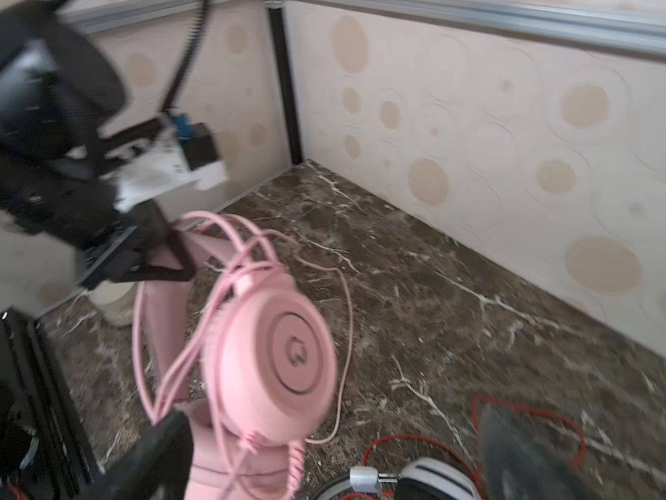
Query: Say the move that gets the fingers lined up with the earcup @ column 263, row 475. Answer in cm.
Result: 4.4 centimetres to the left, then 13.8 centimetres down
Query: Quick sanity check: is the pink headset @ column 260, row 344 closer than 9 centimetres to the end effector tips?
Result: nope
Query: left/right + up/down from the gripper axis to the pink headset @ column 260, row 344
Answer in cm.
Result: 4.7 centimetres to the left, then 7.5 centimetres down
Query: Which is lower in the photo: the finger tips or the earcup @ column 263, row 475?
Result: the earcup @ column 263, row 475
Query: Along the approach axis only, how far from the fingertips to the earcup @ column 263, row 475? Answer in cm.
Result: 6.6 centimetres
